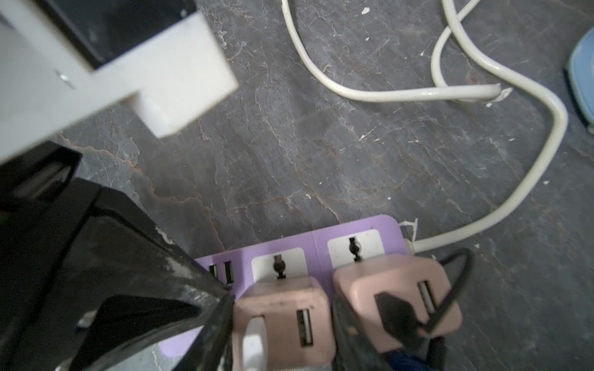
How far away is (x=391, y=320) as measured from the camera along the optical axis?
7.6 centimetres

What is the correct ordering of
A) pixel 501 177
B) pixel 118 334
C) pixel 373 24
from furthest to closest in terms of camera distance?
pixel 373 24 > pixel 501 177 > pixel 118 334

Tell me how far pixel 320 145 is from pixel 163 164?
13.4 cm

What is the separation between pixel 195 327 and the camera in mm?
114

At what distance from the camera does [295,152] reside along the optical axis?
0.176m

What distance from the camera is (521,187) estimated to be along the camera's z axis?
0.159 meters

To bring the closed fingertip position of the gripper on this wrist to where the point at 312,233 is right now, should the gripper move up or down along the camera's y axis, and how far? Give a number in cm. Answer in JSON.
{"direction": "up", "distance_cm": 2.3}

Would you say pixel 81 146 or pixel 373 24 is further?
pixel 373 24

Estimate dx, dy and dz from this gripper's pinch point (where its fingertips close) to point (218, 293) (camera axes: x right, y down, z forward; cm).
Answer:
(-3.7, 0.4, 1.8)

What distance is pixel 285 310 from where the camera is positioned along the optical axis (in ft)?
0.263

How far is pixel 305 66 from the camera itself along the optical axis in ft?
0.642

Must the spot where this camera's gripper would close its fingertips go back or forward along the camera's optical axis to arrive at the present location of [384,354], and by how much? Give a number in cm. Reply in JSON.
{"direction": "forward", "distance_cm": 3.4}

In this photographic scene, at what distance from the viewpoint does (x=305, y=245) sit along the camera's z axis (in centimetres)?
12.6

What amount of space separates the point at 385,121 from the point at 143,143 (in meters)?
0.212

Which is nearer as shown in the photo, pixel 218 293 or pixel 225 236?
pixel 218 293

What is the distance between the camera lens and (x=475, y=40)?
0.645 ft

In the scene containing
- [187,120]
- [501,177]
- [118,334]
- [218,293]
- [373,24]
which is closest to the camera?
[187,120]

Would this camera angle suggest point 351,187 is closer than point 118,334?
No

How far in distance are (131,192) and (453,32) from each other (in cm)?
31.2

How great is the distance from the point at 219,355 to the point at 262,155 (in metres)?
0.133

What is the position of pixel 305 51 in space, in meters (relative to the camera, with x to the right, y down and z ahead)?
(0.018, -0.116, 0.192)

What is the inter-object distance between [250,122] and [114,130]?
4.79 inches

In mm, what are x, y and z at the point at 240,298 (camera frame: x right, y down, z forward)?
(-19, 43, 85)

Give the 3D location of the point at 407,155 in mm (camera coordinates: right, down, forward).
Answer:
(101, -24, 172)

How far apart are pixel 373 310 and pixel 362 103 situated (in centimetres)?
15.8

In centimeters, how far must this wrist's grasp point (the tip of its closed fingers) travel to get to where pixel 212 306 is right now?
4.6

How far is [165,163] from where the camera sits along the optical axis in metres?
0.177
